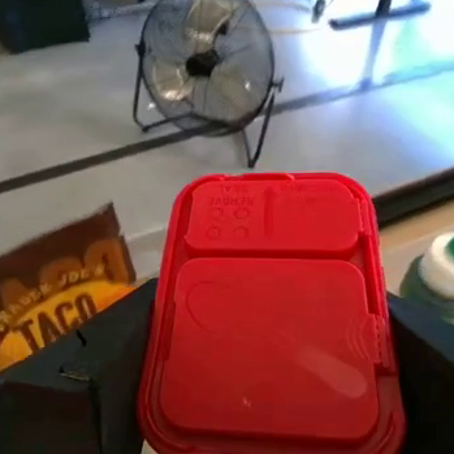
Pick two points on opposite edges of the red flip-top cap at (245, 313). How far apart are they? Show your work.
True size ≈ 4.7 cm
Opposite edges: (154, 313), (387, 313)
Size in the image = 387 - 154 = 233 px
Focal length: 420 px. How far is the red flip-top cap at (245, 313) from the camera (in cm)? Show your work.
Distance from the camera = focal length * true size / size in the image = 420 * 4.7 / 233 = 8.5 cm
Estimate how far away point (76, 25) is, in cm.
233.3
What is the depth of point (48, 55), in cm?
227.3
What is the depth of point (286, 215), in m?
0.093
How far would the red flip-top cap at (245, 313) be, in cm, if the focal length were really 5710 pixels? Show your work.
Distance from the camera = focal length * true size / size in the image = 5710 * 4.7 / 233 = 115.2 cm
